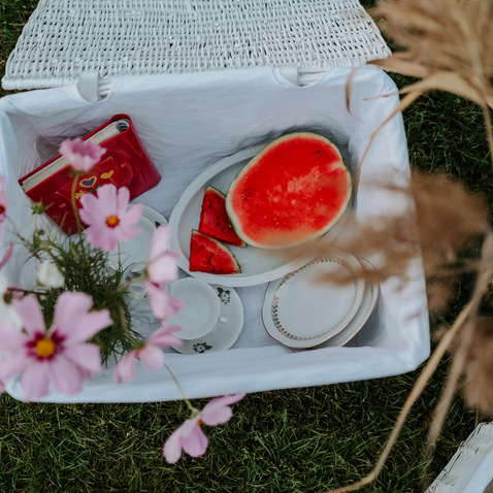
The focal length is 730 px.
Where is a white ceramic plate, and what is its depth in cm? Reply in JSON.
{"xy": [244, 255], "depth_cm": 116.8}
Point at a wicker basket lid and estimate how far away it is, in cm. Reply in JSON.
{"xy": [193, 32], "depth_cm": 115.2}
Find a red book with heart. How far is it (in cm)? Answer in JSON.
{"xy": [106, 171], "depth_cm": 104.6}
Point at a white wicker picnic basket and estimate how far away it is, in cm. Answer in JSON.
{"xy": [203, 122], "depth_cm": 108.6}
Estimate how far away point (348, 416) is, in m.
1.313
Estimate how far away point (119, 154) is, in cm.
103.4
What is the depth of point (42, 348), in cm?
67.7
